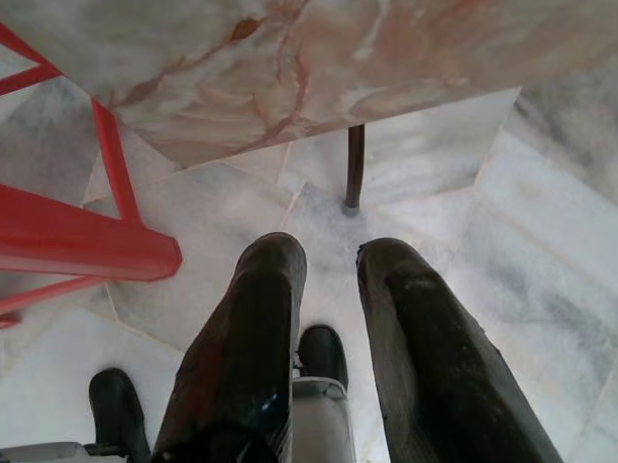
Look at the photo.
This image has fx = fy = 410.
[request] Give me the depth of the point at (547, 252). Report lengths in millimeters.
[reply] ~667 millimeters.
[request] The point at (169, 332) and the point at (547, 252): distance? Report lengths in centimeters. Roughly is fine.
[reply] ~64 centimeters.
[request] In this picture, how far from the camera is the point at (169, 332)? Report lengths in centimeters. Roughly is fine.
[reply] ~68 centimeters.
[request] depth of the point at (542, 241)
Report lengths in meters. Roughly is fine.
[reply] ~0.67 meters.
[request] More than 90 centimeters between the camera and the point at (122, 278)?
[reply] Nope.
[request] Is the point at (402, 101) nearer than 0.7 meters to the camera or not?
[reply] Yep.
